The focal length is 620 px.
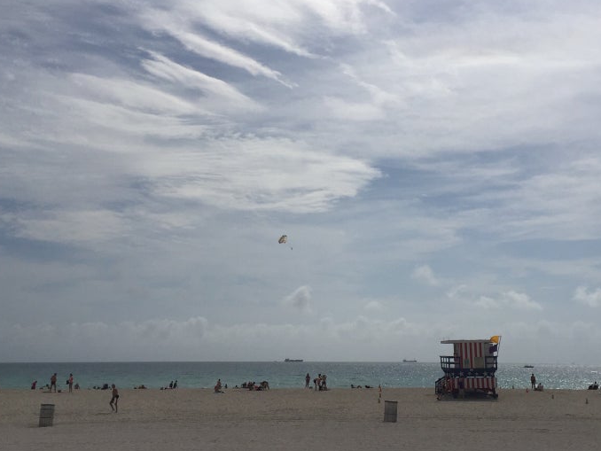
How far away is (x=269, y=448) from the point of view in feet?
54.6

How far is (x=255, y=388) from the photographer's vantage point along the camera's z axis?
4400cm

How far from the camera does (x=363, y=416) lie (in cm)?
2460

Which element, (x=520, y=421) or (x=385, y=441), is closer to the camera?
(x=385, y=441)

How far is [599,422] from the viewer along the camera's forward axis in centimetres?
2284

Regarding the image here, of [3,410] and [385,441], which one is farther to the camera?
[3,410]

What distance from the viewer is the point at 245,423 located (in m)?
22.5

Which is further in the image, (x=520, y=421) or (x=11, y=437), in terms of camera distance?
(x=520, y=421)

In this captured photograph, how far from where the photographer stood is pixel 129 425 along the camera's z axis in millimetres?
21703

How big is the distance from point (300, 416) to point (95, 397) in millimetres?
15397

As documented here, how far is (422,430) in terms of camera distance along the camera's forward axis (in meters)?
20.2

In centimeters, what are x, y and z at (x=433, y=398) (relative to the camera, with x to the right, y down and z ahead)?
(739, 960, 3406)

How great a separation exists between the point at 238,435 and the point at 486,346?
63.5ft

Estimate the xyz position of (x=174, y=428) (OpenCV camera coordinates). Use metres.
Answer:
(-4.21, 6.81, 20.94)

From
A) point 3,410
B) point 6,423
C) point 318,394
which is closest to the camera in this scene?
point 6,423

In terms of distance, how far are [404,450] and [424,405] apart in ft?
44.9

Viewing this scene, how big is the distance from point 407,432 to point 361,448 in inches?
142

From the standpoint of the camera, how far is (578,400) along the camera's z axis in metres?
33.6

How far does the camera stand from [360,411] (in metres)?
26.4

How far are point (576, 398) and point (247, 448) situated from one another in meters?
25.6

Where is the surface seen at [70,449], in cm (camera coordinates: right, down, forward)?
(-603, 592, 1658)

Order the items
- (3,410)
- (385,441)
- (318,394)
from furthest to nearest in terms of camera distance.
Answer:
1. (318,394)
2. (3,410)
3. (385,441)

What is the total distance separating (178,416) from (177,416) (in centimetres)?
4
